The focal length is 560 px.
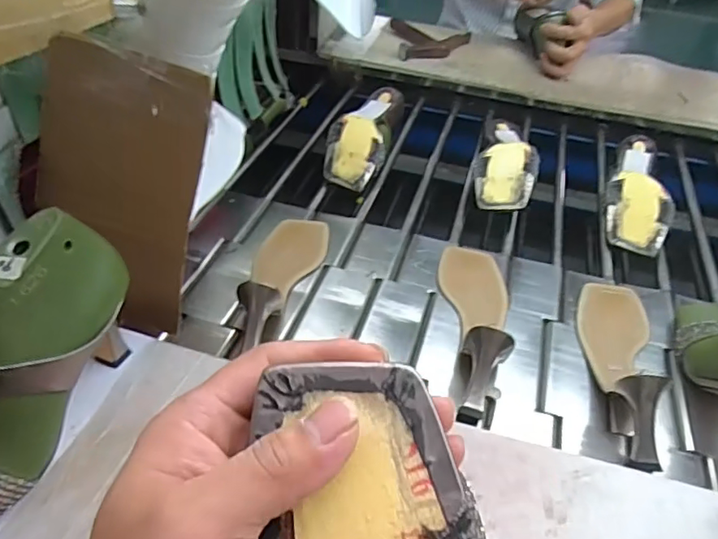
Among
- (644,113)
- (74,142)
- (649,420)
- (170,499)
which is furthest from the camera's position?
(644,113)

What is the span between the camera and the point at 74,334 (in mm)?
374

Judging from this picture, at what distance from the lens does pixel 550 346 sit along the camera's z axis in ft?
1.925

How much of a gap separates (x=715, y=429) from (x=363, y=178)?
0.493m

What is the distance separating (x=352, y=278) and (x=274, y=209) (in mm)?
171

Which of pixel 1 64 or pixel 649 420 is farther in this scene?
pixel 649 420

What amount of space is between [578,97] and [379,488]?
3.078ft

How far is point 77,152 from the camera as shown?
1.422 ft

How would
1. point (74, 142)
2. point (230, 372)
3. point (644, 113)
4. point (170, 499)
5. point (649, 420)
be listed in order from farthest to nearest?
point (644, 113) → point (649, 420) → point (74, 142) → point (230, 372) → point (170, 499)

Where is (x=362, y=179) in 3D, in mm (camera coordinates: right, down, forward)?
(5, -123, 765)

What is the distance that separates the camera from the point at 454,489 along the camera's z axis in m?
0.194

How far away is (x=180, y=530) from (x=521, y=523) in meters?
0.297

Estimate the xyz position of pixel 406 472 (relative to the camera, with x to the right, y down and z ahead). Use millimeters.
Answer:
(17, 70, 194)

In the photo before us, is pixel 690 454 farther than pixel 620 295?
No

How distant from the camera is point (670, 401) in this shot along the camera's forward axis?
0.552m

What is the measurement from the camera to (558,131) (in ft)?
3.245

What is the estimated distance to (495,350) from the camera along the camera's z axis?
0.507 m

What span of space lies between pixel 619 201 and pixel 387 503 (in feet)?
2.145

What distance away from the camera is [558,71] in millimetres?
991

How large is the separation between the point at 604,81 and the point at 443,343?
0.706 m

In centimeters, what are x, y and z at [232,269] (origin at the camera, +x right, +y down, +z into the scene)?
(-14.7, 0.0, 64.9)

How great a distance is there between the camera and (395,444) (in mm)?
196

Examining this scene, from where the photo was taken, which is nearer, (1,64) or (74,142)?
(1,64)
